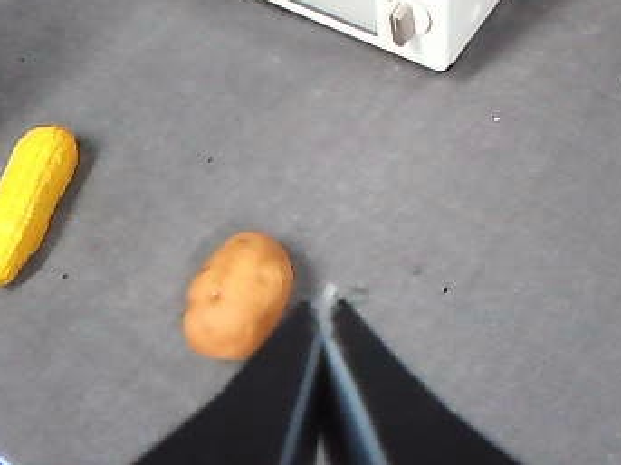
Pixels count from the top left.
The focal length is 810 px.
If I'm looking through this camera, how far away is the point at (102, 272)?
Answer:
about 611 mm
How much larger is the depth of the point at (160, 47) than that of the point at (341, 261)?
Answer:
about 124 mm
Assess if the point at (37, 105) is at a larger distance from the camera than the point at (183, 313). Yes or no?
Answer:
yes
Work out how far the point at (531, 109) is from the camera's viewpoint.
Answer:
about 639 mm
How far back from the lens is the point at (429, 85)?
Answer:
about 663 mm
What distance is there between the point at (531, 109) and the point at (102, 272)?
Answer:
about 353 mm
